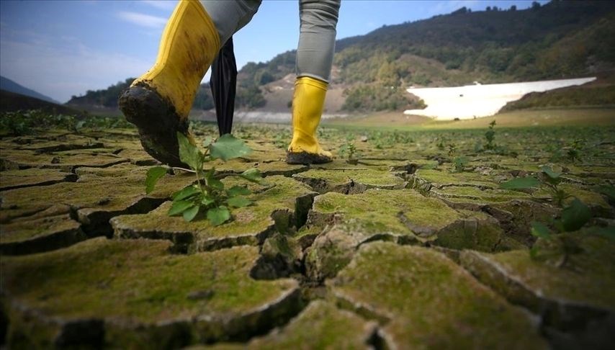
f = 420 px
**Looking at this picture, how long is the yellow rubber boot at column 307, row 122, in cm? Answer in a sentence.**
Judging from the image, the yellow rubber boot at column 307, row 122 is about 30.1 cm long.

**Planning a pinch grasp on the small leaf at column 228, row 147: how wide is it, in cm? Answer in a sentence.**
The real width of the small leaf at column 228, row 147 is roughly 4.8 cm.

**What's the depth of the small leaf at column 228, row 147 in this frame, in cm? Answer in a sentence.**
The camera's distance to the small leaf at column 228, row 147 comes out to 79.8 cm.

**Give an estimate of the distance between the boot sole at column 154, row 123 and the small leaf at column 228, row 147. Use cm. Answer in a sentence.**
The boot sole at column 154, row 123 and the small leaf at column 228, row 147 are 27.1 cm apart.

**Jaw opening for the boot sole at column 154, row 123, in cm? Answer in a sentence.**
The physical width of the boot sole at column 154, row 123 comes out to 9.9 cm.

